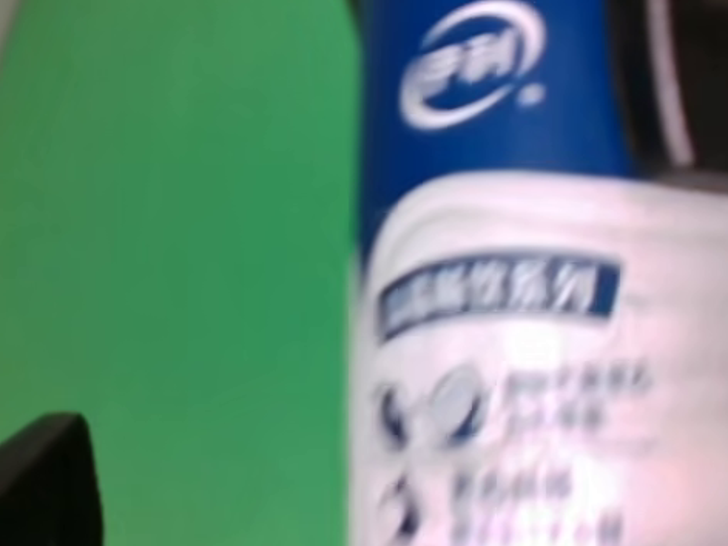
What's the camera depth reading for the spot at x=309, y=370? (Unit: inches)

14.3

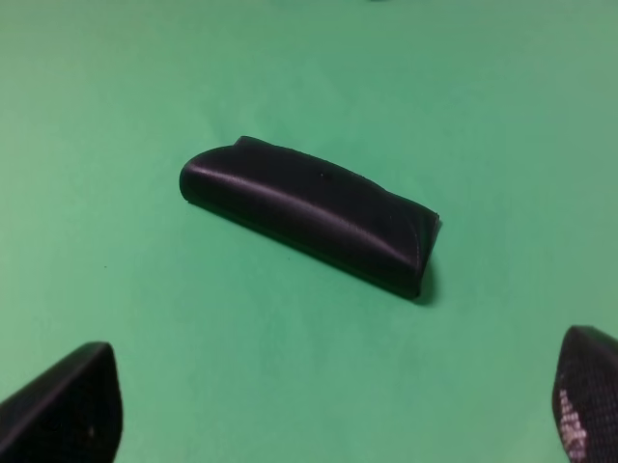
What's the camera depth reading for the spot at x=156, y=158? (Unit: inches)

16.5

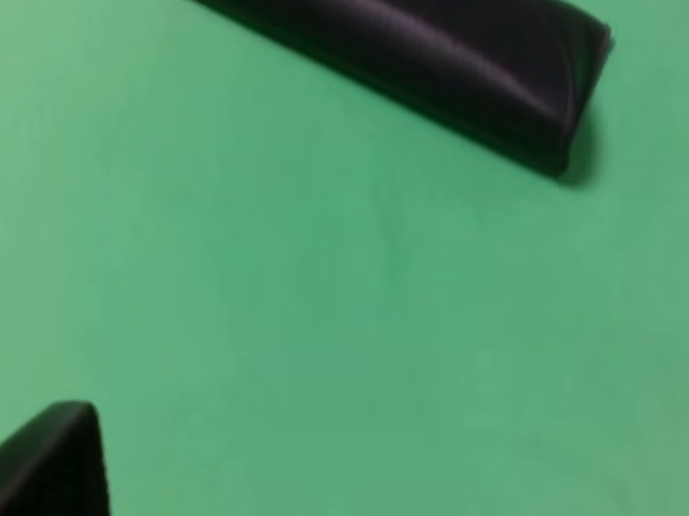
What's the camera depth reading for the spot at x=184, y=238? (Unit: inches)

13.2

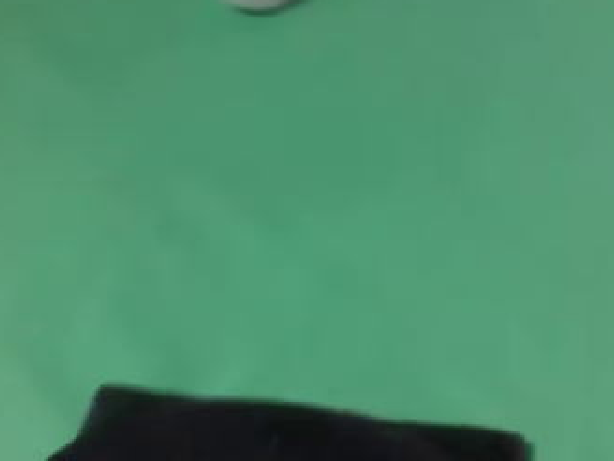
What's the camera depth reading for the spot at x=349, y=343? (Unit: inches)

16.1

